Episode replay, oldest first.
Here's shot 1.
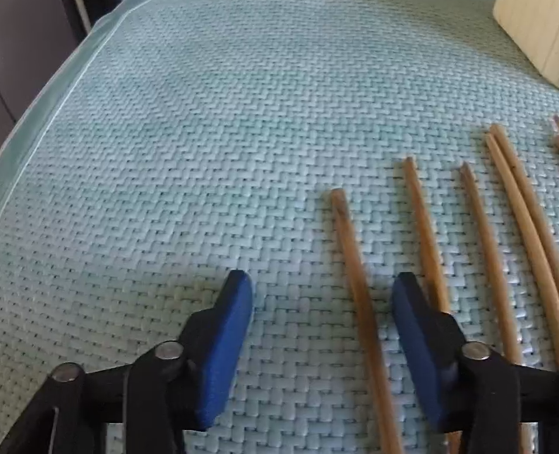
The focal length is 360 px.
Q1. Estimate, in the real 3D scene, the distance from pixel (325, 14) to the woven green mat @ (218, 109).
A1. Approximately 13.0 centimeters.

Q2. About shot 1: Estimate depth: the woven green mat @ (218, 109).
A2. Approximately 18.6 centimeters.

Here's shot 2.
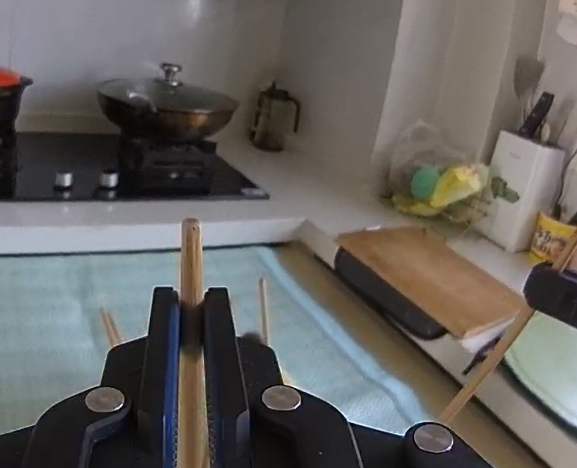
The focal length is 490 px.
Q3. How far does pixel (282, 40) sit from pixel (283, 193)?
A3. Approximately 57.2 centimeters.

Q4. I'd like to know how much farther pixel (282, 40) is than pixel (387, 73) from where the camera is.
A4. Approximately 32.4 centimeters.

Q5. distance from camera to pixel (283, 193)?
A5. Approximately 108.0 centimeters.

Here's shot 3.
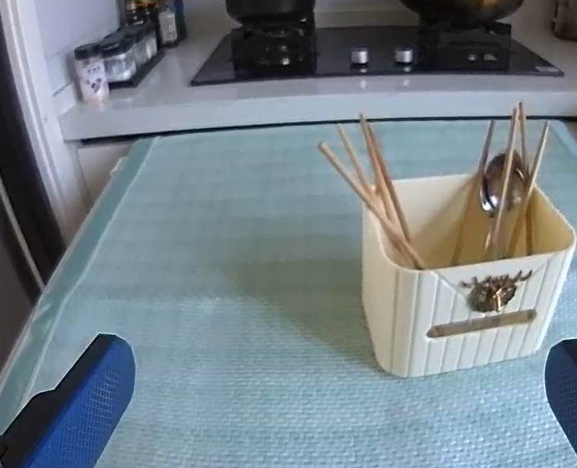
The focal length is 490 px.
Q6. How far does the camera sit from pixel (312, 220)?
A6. Approximately 61.2 centimeters.

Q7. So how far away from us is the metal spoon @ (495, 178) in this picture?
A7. Approximately 41.5 centimeters.

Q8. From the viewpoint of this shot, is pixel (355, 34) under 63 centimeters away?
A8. No.

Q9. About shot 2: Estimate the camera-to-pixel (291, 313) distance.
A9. Approximately 77.0 centimeters.

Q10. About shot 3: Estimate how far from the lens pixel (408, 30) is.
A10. Approximately 116.0 centimeters.

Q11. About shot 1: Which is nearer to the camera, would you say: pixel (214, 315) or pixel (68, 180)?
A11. Pixel (214, 315).

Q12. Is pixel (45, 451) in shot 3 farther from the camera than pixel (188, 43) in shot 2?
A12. No.

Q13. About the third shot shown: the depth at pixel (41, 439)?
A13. Approximately 7.5 centimeters.

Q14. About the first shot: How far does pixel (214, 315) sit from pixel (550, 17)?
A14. Approximately 25.8 centimeters.

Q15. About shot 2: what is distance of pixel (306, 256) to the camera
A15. Approximately 96.4 centimeters.

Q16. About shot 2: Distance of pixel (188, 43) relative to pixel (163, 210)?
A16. Approximately 62.7 centimeters.

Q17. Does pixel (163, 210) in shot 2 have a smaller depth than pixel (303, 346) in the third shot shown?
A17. No.

